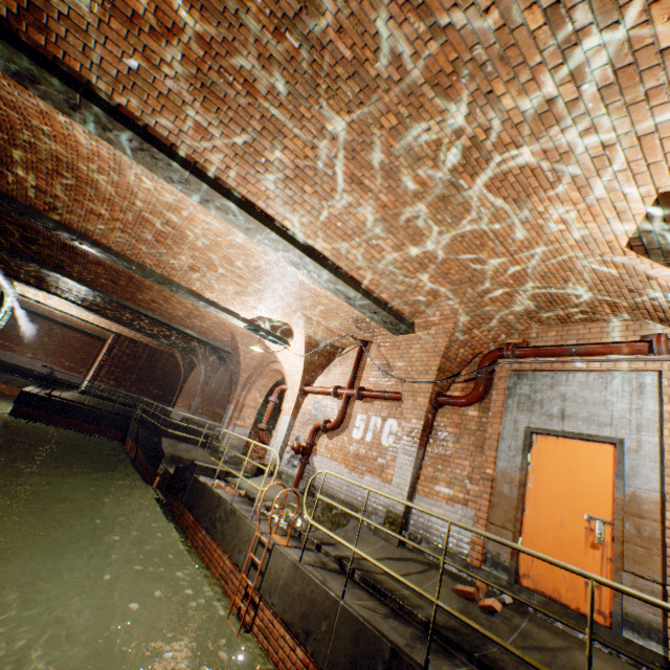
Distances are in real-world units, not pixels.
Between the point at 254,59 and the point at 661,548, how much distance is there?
681 cm

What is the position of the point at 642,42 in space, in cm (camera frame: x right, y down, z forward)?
(197, -188, 215)

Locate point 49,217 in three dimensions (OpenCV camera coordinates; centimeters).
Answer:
(-625, -258, 734)

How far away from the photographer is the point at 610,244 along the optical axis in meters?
3.85

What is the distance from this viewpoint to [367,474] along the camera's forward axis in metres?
7.57

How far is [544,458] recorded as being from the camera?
5.09 m

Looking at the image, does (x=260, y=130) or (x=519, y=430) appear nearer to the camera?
(x=260, y=130)

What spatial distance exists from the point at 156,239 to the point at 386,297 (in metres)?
5.27

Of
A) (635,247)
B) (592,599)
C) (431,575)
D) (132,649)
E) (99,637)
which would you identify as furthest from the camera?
(99,637)

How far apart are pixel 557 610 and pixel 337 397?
20.4ft

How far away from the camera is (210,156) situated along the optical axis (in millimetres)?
4238

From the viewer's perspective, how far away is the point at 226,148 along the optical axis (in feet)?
13.5

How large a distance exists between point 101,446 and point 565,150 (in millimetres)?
22018

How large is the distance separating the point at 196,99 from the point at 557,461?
6670 mm

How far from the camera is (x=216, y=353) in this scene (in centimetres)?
1789

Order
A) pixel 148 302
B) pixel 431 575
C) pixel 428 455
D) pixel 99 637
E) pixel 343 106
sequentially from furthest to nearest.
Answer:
pixel 148 302 > pixel 99 637 > pixel 428 455 > pixel 431 575 > pixel 343 106

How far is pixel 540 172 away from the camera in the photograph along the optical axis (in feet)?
11.0

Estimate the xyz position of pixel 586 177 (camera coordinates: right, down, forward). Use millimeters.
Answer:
(2404, -1505, 3199)

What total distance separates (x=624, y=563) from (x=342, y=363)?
7175 mm

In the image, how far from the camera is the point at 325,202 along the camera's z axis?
15.0 ft

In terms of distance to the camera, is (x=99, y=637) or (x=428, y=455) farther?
(x=99, y=637)

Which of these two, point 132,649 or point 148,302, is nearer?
point 132,649

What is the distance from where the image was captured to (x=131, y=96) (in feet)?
12.3
